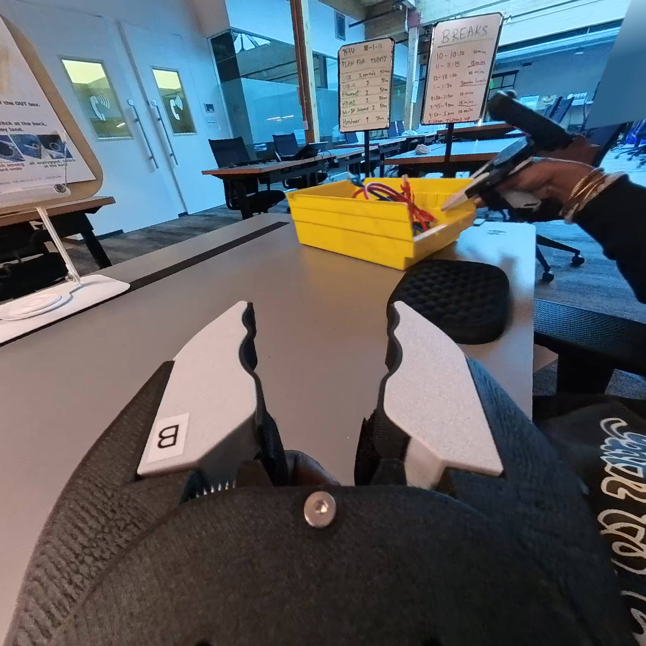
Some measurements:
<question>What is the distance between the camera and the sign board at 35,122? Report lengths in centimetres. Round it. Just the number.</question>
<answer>38</answer>
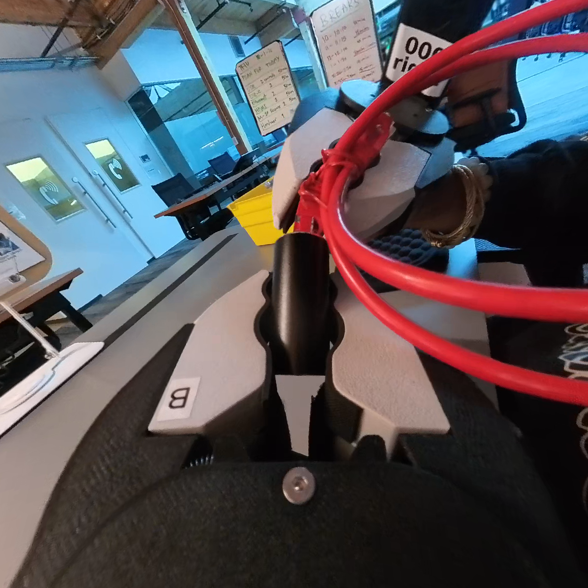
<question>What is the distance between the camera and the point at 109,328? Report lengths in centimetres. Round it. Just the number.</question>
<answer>58</answer>
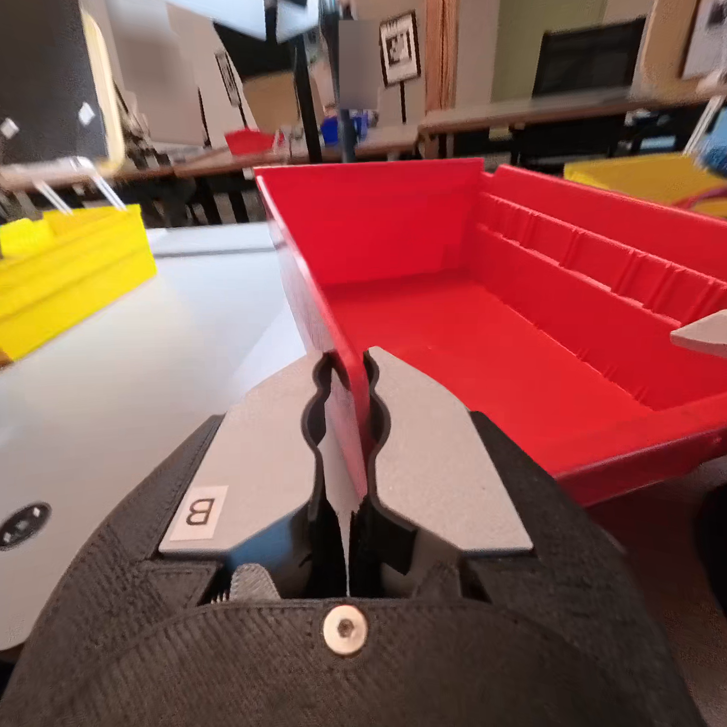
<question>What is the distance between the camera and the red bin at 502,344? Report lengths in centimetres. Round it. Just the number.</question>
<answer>29</answer>
